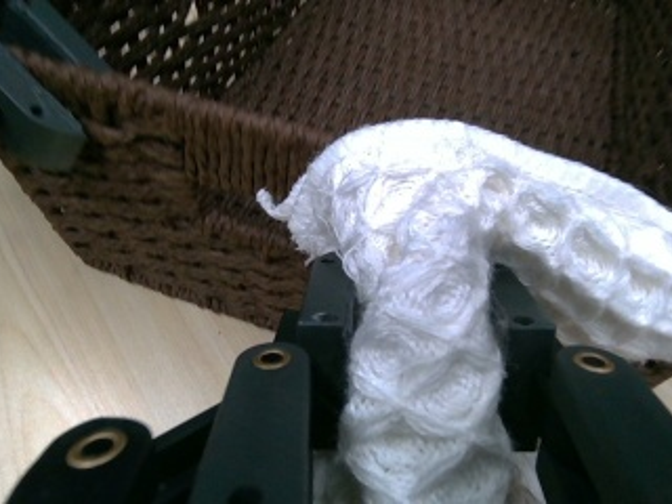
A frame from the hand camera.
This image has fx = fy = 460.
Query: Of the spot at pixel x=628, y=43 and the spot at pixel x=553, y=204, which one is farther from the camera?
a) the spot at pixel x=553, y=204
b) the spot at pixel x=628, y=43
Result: b) the spot at pixel x=628, y=43
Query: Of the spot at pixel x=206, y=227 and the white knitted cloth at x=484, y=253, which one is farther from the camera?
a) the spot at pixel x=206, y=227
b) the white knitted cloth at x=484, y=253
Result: a) the spot at pixel x=206, y=227
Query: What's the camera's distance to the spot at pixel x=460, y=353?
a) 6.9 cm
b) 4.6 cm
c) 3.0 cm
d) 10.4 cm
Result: a) 6.9 cm
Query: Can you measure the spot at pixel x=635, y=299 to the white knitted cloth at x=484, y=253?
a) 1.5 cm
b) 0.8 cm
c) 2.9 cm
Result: c) 2.9 cm
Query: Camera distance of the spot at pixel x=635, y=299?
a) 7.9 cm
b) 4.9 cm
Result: a) 7.9 cm
